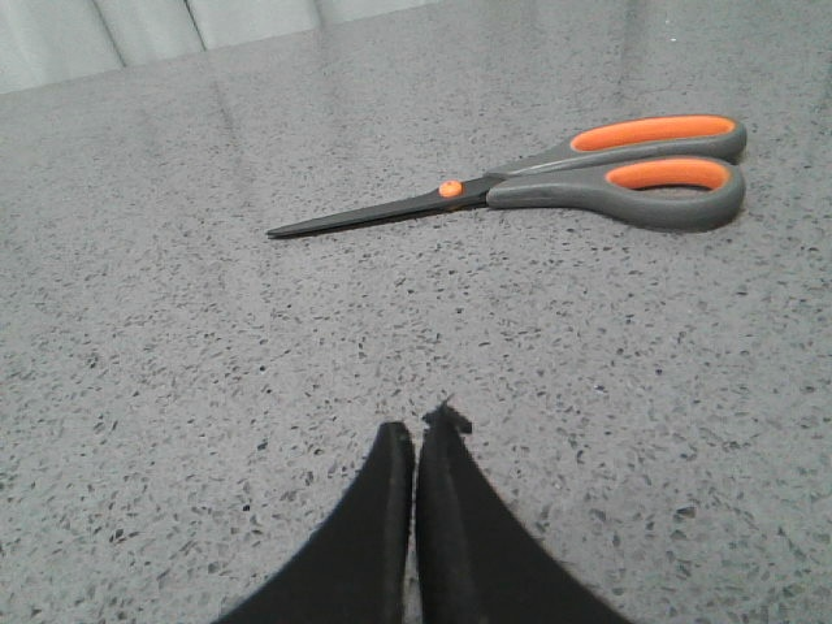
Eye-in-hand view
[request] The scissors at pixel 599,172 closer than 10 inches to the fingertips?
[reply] Yes.
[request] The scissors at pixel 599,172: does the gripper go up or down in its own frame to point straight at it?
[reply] Up.
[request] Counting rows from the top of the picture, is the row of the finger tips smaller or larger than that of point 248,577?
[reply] Smaller.
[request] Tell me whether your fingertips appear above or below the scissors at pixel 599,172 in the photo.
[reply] Below.
